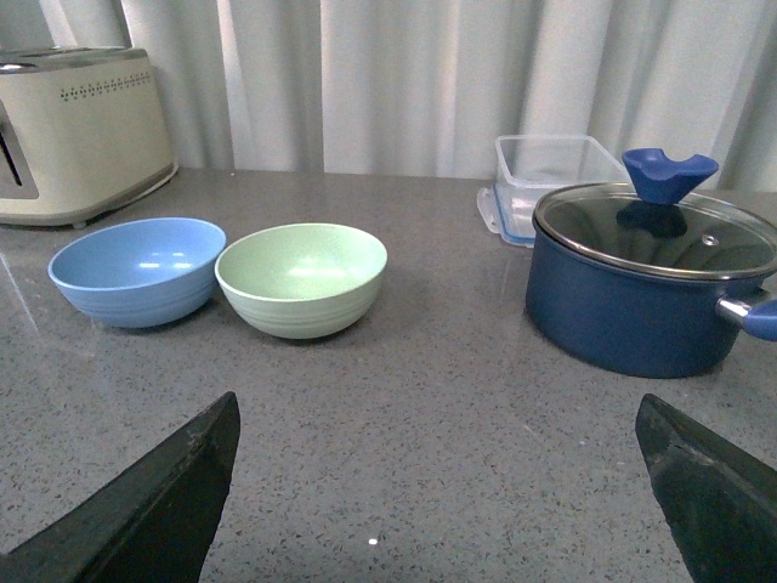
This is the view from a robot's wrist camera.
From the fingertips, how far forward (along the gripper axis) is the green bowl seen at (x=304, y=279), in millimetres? The forward offset of the green bowl seen at (x=304, y=279) from the gripper's fingertips along the tool axis is 307mm.
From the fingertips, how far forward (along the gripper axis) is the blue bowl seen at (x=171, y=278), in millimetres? The forward offset of the blue bowl seen at (x=171, y=278) from the gripper's fingertips along the tool axis is 237mm.
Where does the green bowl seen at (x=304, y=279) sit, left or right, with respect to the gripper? Compared with the jaws, the green bowl seen at (x=304, y=279) is off to the left.
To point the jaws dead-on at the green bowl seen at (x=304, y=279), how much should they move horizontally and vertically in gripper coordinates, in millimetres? Aligning the claw with the green bowl seen at (x=304, y=279) in the gripper's own frame takes 85mm to the left and 134mm down.
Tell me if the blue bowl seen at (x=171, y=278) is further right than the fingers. No
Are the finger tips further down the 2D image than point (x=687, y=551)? No.
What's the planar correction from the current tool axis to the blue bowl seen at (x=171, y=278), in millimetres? The sideways and vertical offset from the gripper's axis to the blue bowl seen at (x=171, y=278) is 169mm to the left and 96mm down.
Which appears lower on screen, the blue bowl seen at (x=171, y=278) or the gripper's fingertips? The gripper's fingertips are lower in the photo.
